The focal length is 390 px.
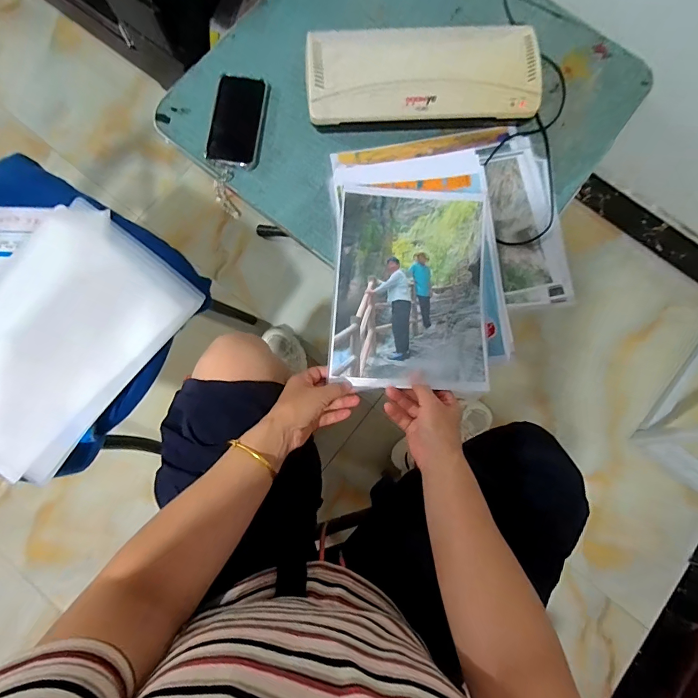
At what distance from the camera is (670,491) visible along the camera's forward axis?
94.0 cm

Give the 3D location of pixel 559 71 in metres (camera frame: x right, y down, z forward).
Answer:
(0.344, -0.455, 0.636)

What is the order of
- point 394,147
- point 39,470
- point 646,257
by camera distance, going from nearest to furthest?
1. point 39,470
2. point 394,147
3. point 646,257

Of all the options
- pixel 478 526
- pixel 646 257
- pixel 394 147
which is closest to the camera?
pixel 478 526

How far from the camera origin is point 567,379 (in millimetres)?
1015

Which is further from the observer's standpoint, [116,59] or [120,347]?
[116,59]

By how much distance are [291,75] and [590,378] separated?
97.3cm

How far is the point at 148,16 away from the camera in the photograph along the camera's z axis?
81.9cm

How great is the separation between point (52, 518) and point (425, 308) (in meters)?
0.991

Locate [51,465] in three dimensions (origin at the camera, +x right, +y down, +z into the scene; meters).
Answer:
(-0.382, 0.150, 0.498)

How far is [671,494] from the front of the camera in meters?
0.939

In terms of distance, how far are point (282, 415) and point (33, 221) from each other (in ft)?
1.489

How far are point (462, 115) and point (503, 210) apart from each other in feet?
0.506

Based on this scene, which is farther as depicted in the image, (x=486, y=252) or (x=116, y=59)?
(x=116, y=59)

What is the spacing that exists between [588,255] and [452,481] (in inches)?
36.93

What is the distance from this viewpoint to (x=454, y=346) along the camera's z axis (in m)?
0.534

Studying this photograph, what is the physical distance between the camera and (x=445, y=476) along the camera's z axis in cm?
41.4

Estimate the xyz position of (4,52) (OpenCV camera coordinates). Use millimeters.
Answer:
(-1054, -907, 1186)

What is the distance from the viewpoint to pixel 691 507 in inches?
36.67

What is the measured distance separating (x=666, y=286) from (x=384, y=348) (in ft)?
3.146

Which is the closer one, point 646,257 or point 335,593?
point 335,593

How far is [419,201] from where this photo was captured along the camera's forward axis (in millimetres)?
577

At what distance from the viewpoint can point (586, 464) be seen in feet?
3.048
